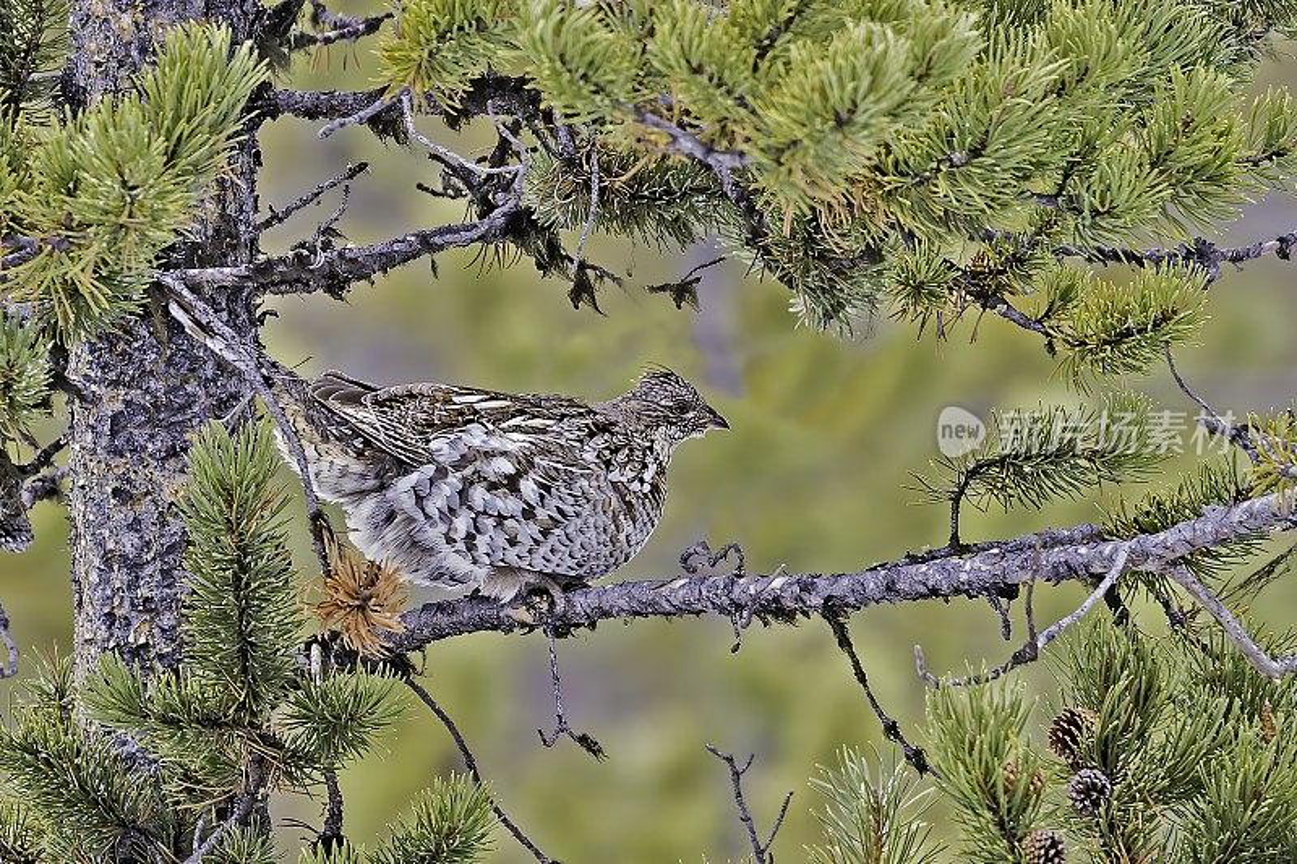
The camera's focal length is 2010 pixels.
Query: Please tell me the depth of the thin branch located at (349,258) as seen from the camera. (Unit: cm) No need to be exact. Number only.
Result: 161
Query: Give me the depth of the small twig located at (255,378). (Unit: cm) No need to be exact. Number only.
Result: 138
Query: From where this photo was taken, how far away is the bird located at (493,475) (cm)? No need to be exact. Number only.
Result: 173
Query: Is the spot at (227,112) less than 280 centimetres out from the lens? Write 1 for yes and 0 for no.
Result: 1
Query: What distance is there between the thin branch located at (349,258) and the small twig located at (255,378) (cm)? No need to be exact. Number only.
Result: 25
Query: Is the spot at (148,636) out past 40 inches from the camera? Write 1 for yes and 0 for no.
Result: 1
